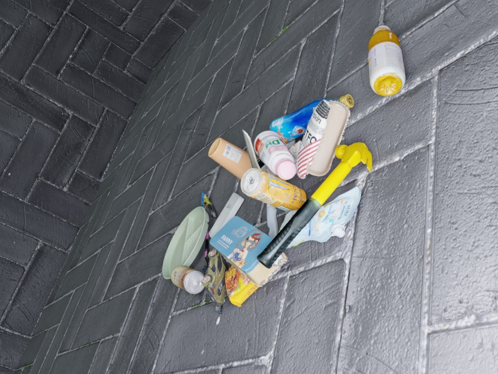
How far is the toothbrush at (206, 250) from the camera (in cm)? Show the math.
Edges: (206, 232), (206, 273)
Physical size across the line of sight ≈ 10.8 cm
Size in pixels = 273 − 232 = 41 px
Focal length ≈ 520 px
Depth = focal length × physical size ÷ size in pixels = 520 × 10.8 ÷ 41 = 137.0 cm
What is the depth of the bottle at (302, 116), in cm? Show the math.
Edges: (277, 133), (352, 97)
Physical size across the line of sight ≈ 19.1 cm
Size in pixels = √((352 − 277)² + (133 − 97)²) = 83 px
Depth = focal length × physical size ÷ size in pixels = 520 × 19.1 ÷ 83 = 119.7 cm
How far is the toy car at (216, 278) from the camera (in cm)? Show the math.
Edges: (218, 252), (218, 308)
Physical size across the line of sight ≈ 12.8 cm
Size in pixels = 308 − 252 = 56 px
Depth = focal length × physical size ÷ size in pixels = 520 × 12.8 ÷ 56 = 118.9 cm
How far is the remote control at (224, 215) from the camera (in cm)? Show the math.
Edges: (239, 194), (212, 238)
Physical size across the line of sight ≈ 13.4 cm
Size in pixels = √((239 − 212)² + (238 − 194)²) = 52 px
Depth = focal length × physical size ÷ size in pixels = 520 × 13.4 ÷ 52 = 134.0 cm
